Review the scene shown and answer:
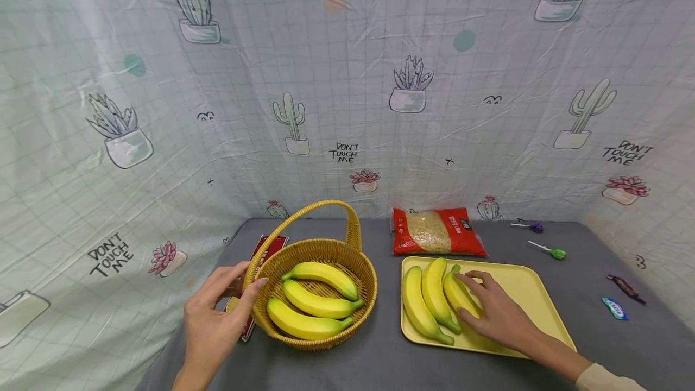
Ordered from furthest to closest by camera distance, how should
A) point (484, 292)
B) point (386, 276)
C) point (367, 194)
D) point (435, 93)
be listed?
point (367, 194) > point (386, 276) > point (435, 93) > point (484, 292)

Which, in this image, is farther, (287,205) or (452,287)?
(287,205)

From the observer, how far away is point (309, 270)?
0.59m

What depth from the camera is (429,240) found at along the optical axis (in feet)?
2.15

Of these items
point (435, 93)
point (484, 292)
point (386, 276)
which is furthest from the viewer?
point (386, 276)

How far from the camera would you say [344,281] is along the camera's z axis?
559 mm

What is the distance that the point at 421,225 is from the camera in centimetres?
69.6

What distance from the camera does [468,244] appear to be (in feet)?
2.13

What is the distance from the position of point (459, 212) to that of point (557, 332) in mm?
362

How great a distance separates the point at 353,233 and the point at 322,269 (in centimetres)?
12.0

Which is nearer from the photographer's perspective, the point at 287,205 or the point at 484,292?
the point at 484,292

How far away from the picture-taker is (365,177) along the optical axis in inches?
27.24

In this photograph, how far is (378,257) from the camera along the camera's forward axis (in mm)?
659

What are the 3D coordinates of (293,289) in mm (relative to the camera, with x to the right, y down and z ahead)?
(-121, 216, 541)

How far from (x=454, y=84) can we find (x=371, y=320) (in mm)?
563

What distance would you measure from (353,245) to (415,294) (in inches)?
6.79

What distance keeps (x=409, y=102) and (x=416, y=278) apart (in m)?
0.43

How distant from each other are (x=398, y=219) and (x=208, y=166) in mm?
520

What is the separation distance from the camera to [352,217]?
0.52 meters

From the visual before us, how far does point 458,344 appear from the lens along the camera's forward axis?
476mm

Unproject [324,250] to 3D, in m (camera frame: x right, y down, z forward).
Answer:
(-0.064, 0.144, 0.625)

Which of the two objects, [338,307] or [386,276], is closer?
[338,307]

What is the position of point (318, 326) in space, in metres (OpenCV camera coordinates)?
(-0.061, 0.273, 0.487)
